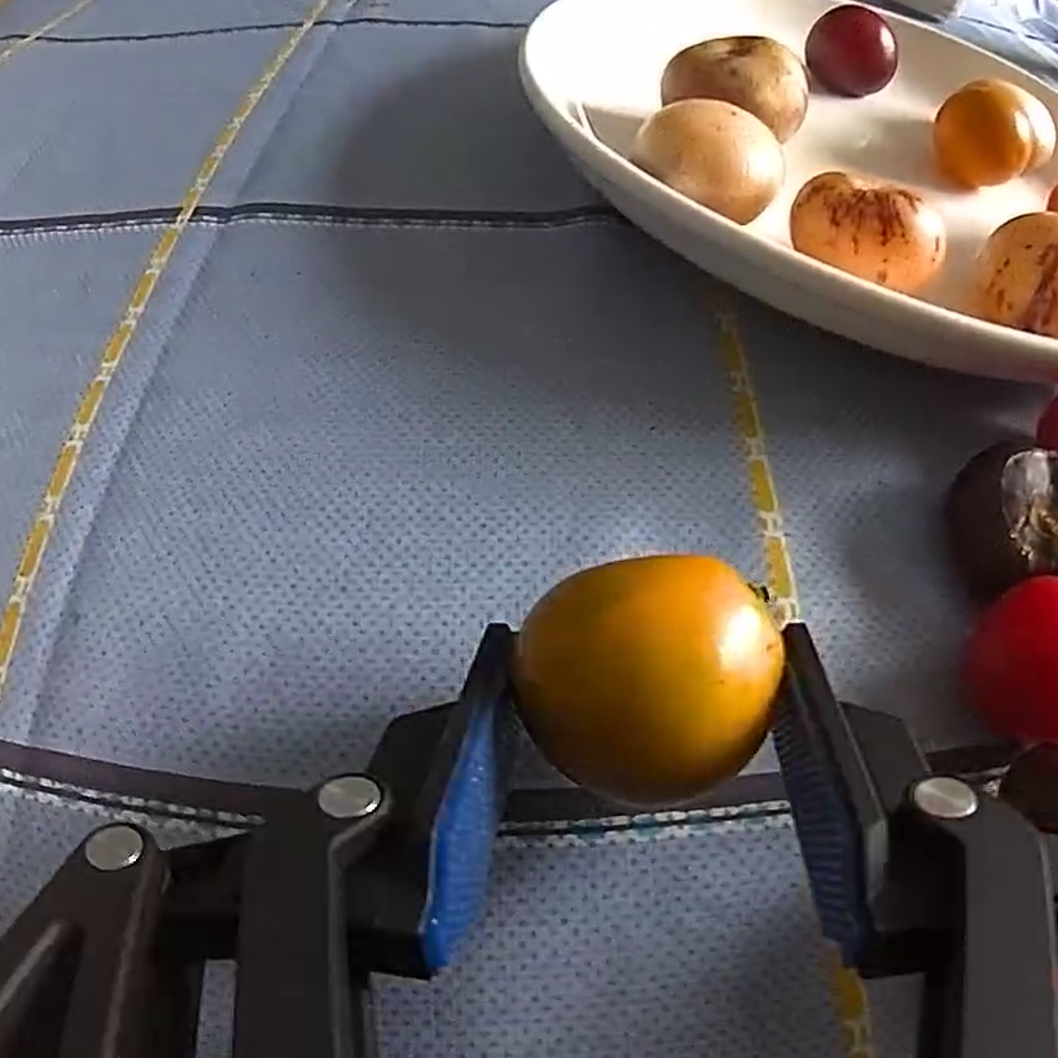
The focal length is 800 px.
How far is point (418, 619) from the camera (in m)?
0.140
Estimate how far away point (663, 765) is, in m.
0.095
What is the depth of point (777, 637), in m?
0.106
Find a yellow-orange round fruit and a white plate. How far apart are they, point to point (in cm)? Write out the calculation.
Yellow-orange round fruit: pixel (652, 664), depth ≈ 9.4 cm
White plate: pixel (593, 57), depth ≈ 25.7 cm
Gap across the image ≈ 16.6 cm
Depth gap = 25.7 - 9.4 = 16.3 cm
Total distance = √(gap across the image² + depth gap²) = √(16.6² + 16.3²) = 23.3 cm
